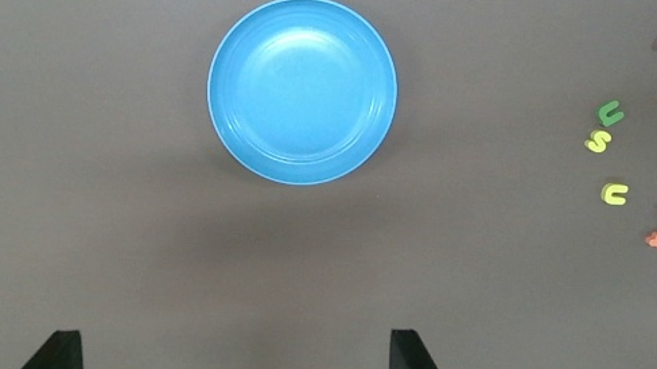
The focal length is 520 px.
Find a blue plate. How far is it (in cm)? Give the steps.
Pixel: (300, 85)
Opposite edges: (208, 90), (396, 90)
Apparent size = 396 − 208 = 188 px
Real size ≈ 19.7 cm
Distance = focal length × real size / apparent size = 520 × 19.7 / 188 = 54.5 cm
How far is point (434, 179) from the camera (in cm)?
58.8
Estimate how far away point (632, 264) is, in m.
0.607
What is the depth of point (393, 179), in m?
0.589
